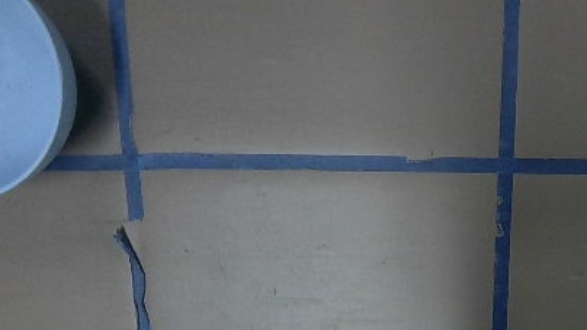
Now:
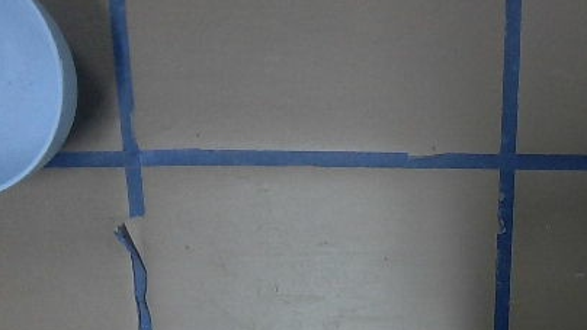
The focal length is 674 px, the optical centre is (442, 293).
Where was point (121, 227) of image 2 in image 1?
[120, 230]
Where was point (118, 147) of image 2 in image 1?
[117, 150]
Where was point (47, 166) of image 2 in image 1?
[46, 169]
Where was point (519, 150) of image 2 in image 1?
[517, 154]
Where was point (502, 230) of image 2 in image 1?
[500, 233]
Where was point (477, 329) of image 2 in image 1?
out of view
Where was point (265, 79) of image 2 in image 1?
[264, 82]
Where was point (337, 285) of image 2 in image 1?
[336, 288]
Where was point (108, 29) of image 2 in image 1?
[107, 33]
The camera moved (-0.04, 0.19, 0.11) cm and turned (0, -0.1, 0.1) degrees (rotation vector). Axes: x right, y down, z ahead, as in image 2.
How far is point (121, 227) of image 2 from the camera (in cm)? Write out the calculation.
Match in image 1: (120, 230)
Lens distortion: small
With the camera's turn undone = (120, 230) rotated by (0, 0.1, -0.1) degrees = (121, 231)
Parallax in y = 231 − 227 = 4 px, too small to triangulate
Estimated depth ≈ 43.7 cm
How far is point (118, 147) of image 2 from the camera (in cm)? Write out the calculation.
Match in image 1: (117, 150)
Lens distortion: small
With the camera's turn undone = (117, 150) rotated by (0, 0.1, -0.1) degrees = (118, 151)
Parallax in y = 151 − 147 = 4 px, too small to triangulate
Estimated depth ≈ 42.6 cm
